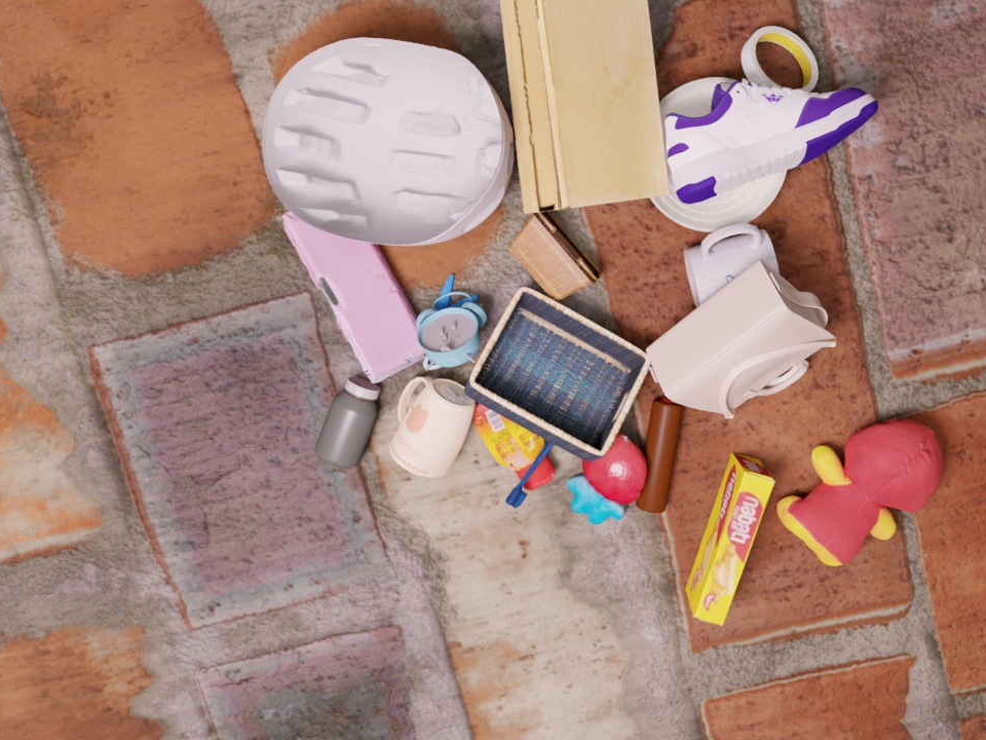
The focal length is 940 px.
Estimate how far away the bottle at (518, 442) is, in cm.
120.1
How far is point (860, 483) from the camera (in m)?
1.13
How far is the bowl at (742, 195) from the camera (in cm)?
112.2
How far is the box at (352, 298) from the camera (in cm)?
114.7
